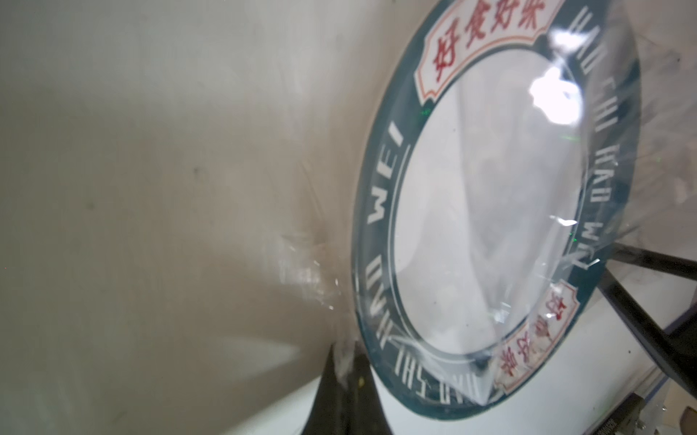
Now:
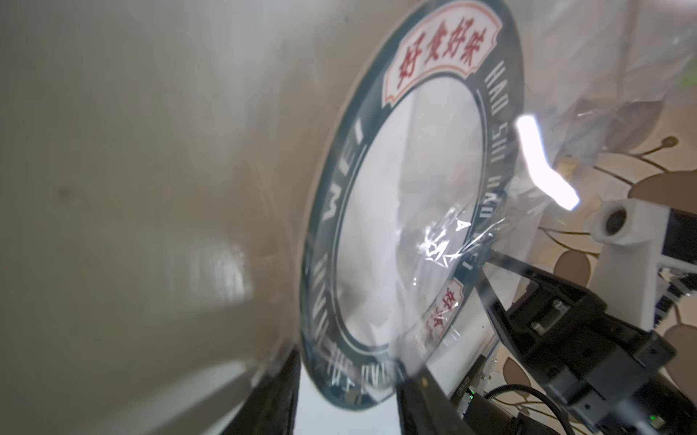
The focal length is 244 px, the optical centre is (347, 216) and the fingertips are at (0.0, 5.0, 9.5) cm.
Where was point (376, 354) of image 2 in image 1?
[458, 363]
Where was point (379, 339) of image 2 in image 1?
[461, 348]
